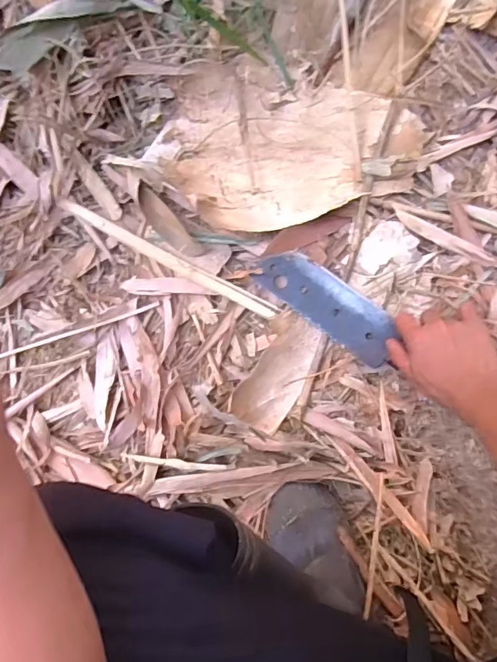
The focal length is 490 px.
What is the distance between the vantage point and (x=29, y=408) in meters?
0.73

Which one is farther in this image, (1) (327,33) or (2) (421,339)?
(1) (327,33)

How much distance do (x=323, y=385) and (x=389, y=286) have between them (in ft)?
0.51

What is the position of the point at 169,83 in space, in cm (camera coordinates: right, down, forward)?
(-12.1, -37.7, 74.2)

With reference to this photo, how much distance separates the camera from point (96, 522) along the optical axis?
281 millimetres

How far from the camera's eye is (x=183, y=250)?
69.8 centimetres

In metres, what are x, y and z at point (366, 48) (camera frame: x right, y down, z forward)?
(0.173, -0.415, 0.716)

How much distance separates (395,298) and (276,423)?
0.747ft

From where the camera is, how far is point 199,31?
715 mm

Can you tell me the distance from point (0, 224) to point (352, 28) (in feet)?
2.03

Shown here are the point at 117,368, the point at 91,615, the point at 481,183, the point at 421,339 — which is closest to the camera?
the point at 91,615

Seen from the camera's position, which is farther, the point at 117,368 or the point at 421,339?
the point at 117,368

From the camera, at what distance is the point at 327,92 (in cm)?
72.4

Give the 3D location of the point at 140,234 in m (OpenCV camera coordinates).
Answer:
(-0.166, -0.147, 0.747)

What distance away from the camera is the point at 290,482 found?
0.61 meters

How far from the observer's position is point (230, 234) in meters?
0.70

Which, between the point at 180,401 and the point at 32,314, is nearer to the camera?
the point at 180,401

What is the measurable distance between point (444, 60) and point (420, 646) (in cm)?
72.7

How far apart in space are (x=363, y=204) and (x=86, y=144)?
1.450 ft

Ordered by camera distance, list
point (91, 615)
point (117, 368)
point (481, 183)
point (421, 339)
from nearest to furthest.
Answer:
point (91, 615) → point (421, 339) → point (481, 183) → point (117, 368)

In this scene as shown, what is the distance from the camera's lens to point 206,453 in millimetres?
655

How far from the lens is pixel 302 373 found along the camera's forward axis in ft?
2.15

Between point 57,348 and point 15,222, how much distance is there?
0.698 ft
